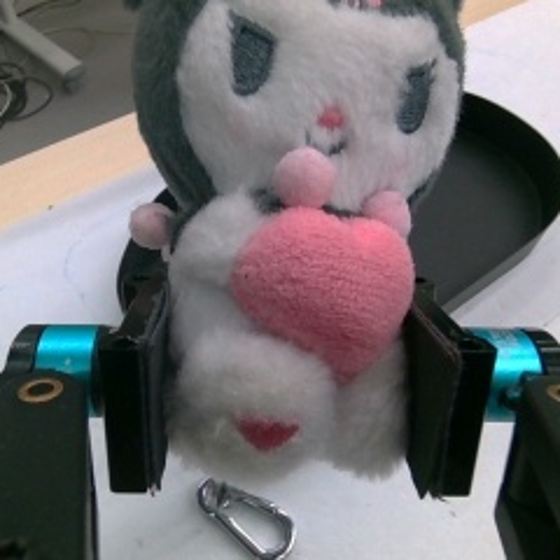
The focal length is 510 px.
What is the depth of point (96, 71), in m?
1.532
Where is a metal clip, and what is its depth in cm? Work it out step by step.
Pixel: (218, 495)
Endpoints: (231, 534), (262, 499)
Size in the image = sqrt((262 - 231)^2 + (534 - 499)^2) = 47 px
Real size: about 2.0 cm
Depth = focal length * real size / size in the image = 510 * 2.0 / 47 = 21.7 cm
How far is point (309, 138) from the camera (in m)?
0.067
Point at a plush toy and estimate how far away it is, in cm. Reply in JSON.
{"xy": [297, 92], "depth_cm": 6.6}
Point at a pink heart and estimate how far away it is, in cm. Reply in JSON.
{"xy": [320, 276], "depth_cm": 6.0}
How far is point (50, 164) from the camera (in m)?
0.395
